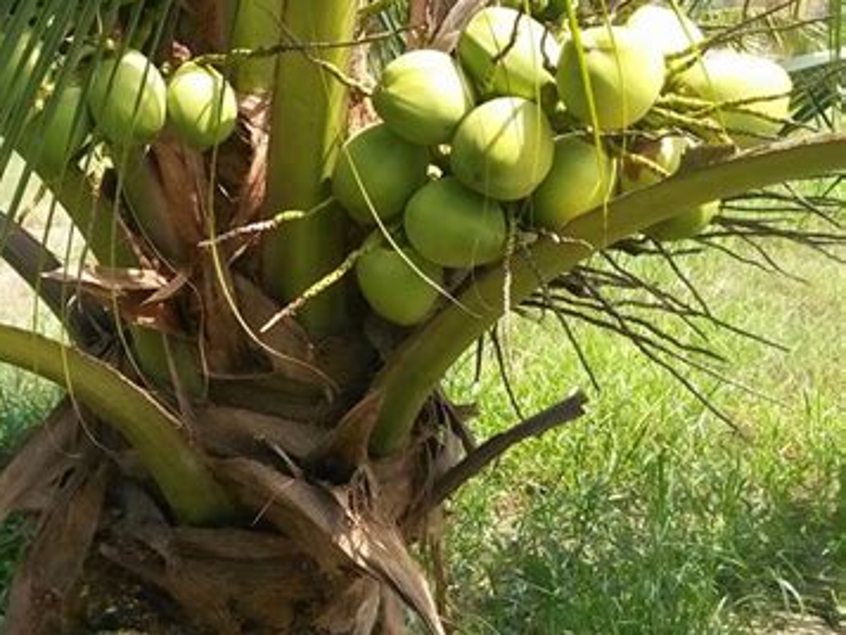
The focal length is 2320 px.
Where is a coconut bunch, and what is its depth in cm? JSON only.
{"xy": [536, 136], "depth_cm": 378.6}
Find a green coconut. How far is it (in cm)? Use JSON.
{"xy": [738, 91], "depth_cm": 385.4}
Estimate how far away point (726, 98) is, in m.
3.853
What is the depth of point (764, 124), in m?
3.860
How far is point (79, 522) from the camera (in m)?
4.609
